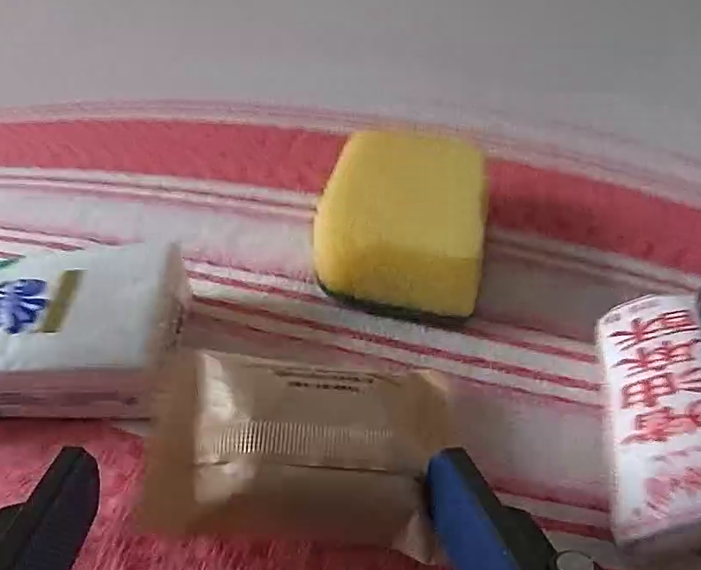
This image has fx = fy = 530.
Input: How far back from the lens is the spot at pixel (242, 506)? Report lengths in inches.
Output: 4.1
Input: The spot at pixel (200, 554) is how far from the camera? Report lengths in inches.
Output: 4.7
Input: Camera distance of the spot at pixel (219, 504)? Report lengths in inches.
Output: 4.1
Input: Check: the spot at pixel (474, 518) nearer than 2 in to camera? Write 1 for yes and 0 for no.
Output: 0
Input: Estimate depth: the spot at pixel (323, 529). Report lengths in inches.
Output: 4.3
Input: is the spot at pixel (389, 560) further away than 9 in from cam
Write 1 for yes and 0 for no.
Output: 0
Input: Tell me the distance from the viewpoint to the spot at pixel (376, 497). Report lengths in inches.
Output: 4.3
